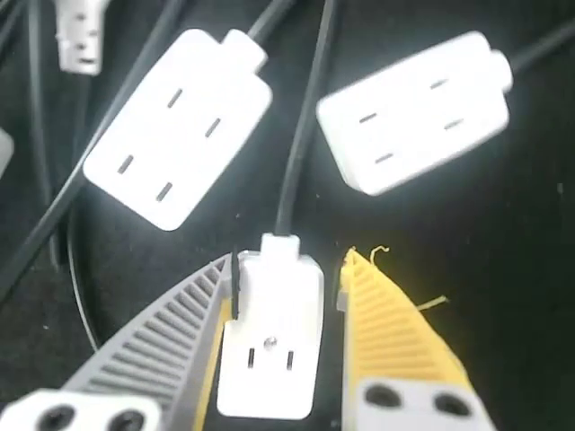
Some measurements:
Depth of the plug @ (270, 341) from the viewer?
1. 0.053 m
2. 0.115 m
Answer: 2
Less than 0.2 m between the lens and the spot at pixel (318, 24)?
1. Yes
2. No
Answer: 1
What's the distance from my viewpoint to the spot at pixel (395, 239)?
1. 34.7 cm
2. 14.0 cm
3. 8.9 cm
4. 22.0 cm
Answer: 2
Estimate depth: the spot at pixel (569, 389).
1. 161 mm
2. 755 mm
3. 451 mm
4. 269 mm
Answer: 1
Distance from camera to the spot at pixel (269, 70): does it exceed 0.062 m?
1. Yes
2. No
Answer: 1
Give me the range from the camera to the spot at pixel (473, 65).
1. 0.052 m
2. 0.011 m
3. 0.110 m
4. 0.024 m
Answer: 3
